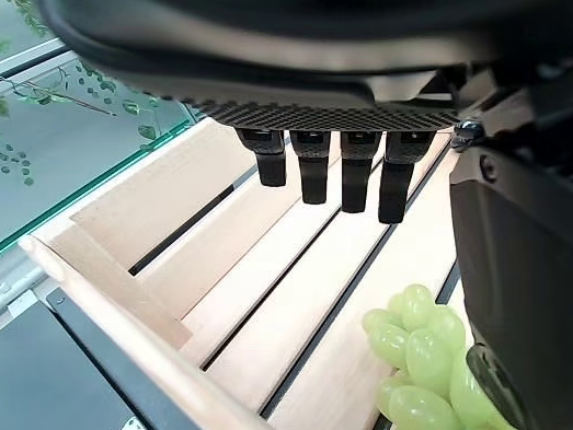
How far is the spot at pixel column 241, row 208 from me, looking through this camera?
=> 331 millimetres.
Does the spot at pixel column 535, row 197 lie beyond 20 millimetres of the camera?
=> Yes.
I'm wondering how far the spot at pixel column 572, row 414 is from the spot at pixel column 535, row 197.
=> 43 millimetres.
Which of these is closer to the viewer: the spot at pixel column 293, row 425 or the spot at pixel column 572, row 414?
=> The spot at pixel column 572, row 414.
